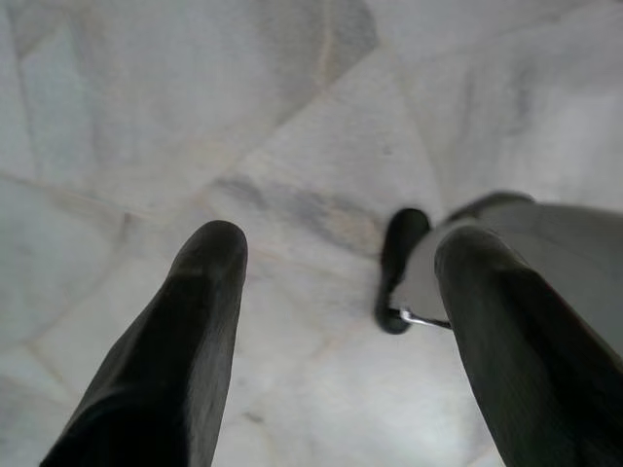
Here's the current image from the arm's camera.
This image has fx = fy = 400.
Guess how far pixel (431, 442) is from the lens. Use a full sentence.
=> Measured from the camera, pixel (431, 442) is 66.1 cm away.
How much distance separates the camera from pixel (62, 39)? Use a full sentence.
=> The camera sees pixel (62, 39) at a depth of 60.9 cm.
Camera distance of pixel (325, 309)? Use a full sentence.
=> From the viewpoint of this photo, pixel (325, 309) is 63.8 cm away.
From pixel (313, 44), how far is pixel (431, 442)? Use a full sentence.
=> The distance separating pixel (313, 44) and pixel (431, 442) is roughly 66.3 cm.
